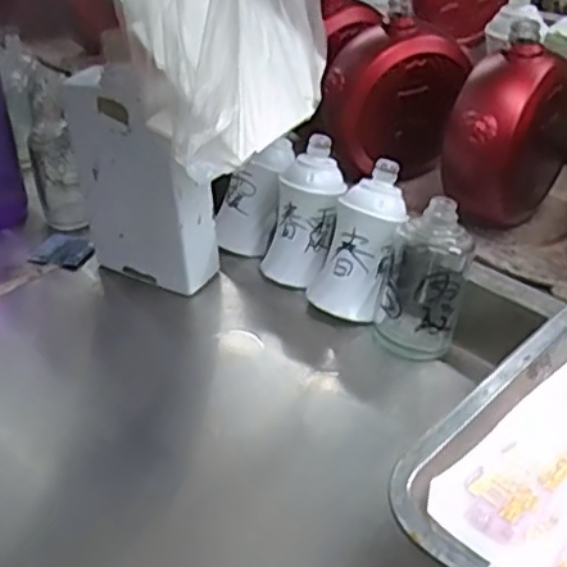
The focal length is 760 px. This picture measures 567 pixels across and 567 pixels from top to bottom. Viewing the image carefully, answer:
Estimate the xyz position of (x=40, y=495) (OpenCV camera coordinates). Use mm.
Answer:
(-220, 192, 684)

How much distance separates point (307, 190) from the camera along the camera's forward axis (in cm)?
60.9

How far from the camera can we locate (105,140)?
57.9 cm

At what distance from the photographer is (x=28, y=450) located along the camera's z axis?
0.672m

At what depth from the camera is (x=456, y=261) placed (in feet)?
1.766

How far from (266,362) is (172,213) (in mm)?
137

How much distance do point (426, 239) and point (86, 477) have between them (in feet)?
1.273

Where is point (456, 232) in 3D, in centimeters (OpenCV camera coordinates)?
(12.1, -3.6, 54.1)

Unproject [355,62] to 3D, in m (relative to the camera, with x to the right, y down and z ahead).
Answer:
(0.062, -0.191, 0.653)

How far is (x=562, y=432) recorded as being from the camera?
427mm

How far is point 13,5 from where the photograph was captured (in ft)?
3.163

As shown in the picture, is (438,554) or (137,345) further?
(137,345)

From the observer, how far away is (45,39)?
1.040m

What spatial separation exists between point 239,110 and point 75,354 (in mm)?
316

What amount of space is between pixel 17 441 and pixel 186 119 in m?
0.375

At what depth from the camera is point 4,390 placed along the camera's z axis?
64.4 cm

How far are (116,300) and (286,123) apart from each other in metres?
0.251

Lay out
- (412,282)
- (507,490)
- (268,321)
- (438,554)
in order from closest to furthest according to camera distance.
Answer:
(438,554)
(507,490)
(412,282)
(268,321)

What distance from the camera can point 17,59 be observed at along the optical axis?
81.7 cm

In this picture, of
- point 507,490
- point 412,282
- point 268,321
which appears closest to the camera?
point 507,490

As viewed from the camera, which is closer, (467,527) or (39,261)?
(467,527)

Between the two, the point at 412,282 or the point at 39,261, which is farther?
the point at 39,261

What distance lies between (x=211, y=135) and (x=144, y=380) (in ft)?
1.056
